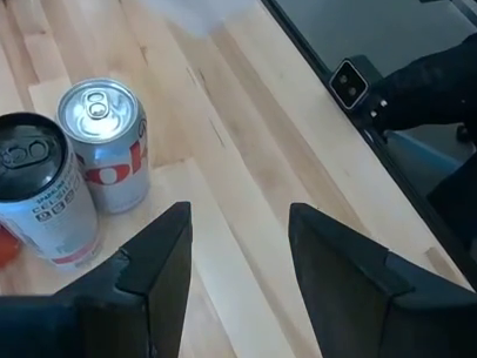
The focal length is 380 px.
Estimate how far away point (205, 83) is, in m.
0.44
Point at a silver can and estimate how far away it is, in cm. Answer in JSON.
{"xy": [20, 170], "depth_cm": 19.9}
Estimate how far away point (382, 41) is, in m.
1.84
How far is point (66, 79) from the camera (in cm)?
41.9
